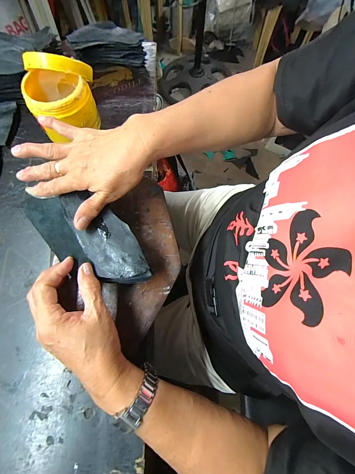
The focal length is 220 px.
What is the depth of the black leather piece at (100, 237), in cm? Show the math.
Endpoints: (34, 196), (126, 283)
True size ~ 15.6 cm
Apparent size = sqrt((126 - 34)**2 + (283 - 196)**2) = 127 px
Depth = focal length * true size / apparent size = 220 * 15.6 / 127 = 27.0 cm
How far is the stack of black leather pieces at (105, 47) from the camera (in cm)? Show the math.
Endpoints: (66, 39), (142, 44)
True size ~ 15.3 cm
Apparent size = sqrt((142 - 66)**2 + (44 - 39)**2) = 76 px
Depth = focal length * true size / apparent size = 220 * 15.3 / 76 = 44.3 cm
